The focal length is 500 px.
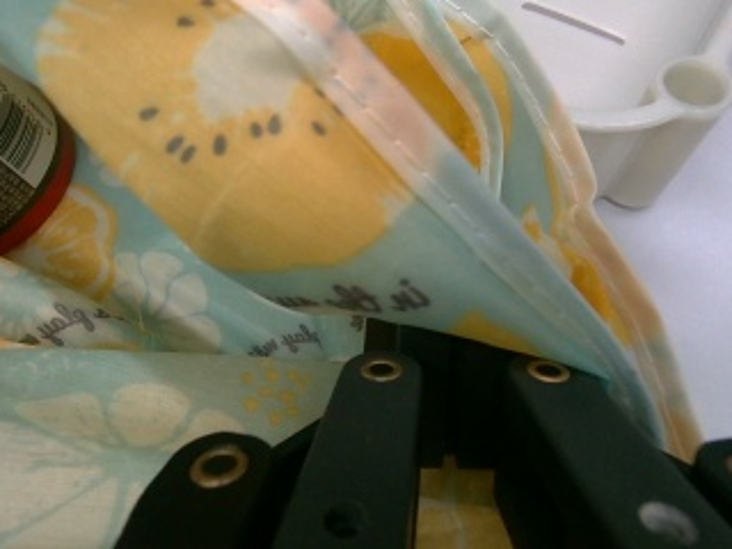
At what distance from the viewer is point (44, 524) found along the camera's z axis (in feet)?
0.282

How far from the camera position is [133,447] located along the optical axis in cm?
9.3

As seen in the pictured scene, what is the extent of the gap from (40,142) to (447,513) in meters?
0.139

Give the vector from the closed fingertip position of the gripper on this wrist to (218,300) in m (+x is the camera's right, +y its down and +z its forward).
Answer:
(-0.048, -0.003, 0.001)

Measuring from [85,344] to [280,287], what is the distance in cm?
5.5

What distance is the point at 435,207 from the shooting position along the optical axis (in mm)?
66

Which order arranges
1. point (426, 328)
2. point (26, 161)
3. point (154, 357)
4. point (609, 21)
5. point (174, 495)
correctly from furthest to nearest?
point (609, 21) → point (26, 161) → point (154, 357) → point (426, 328) → point (174, 495)

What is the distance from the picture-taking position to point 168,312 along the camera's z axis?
0.371 feet

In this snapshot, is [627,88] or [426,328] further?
[627,88]

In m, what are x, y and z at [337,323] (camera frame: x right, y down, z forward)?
(-0.006, 0.010, 0.103)

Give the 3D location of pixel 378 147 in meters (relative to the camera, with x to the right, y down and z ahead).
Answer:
(0.002, -0.016, 0.064)

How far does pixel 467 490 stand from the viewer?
0.081 metres

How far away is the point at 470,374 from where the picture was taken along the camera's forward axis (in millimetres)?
79

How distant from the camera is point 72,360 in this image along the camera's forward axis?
98 millimetres

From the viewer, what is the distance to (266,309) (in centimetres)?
10.9

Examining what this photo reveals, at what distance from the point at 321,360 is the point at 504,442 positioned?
4.1 centimetres

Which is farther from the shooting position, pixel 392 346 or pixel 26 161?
pixel 26 161

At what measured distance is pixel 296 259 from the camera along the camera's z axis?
0.225 feet

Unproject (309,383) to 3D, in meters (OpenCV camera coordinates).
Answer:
(-0.011, 0.021, 0.098)

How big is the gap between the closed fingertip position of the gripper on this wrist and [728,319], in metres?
0.074

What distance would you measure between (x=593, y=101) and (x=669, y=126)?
49 millimetres

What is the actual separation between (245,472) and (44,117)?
0.434 ft

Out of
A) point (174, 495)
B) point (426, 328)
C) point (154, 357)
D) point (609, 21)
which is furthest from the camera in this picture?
point (609, 21)

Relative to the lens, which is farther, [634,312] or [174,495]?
[634,312]

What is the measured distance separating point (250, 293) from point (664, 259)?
103 mm

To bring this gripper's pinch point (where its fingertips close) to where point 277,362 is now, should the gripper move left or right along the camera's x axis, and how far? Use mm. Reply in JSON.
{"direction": "left", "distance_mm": 32}

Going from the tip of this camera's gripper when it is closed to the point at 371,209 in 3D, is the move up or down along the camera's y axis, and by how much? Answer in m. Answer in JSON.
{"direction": "up", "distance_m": 0.017}
